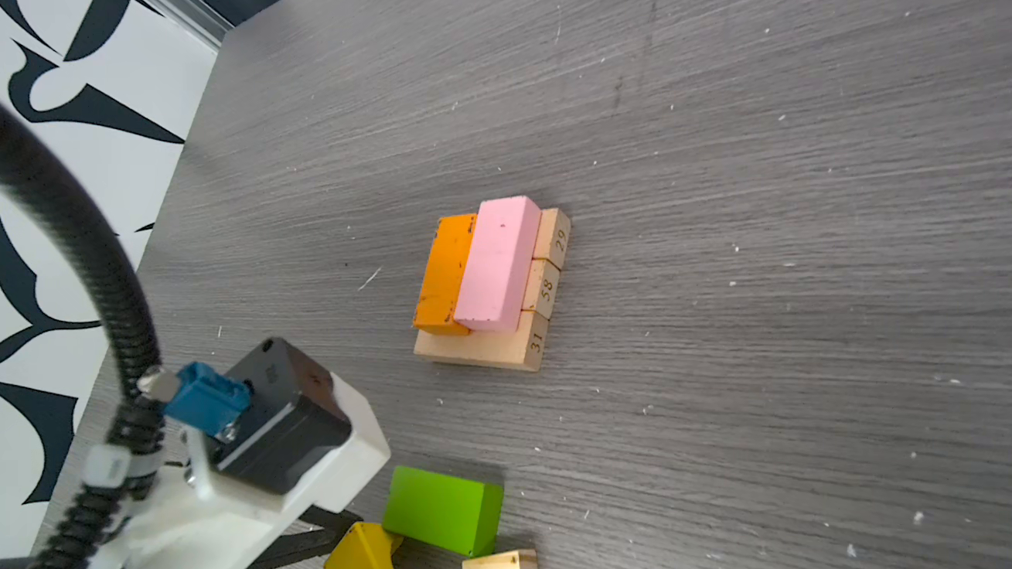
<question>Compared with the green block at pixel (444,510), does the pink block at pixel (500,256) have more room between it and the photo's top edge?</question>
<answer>No</answer>
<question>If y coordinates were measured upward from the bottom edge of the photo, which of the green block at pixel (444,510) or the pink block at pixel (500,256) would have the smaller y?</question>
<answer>The green block</answer>
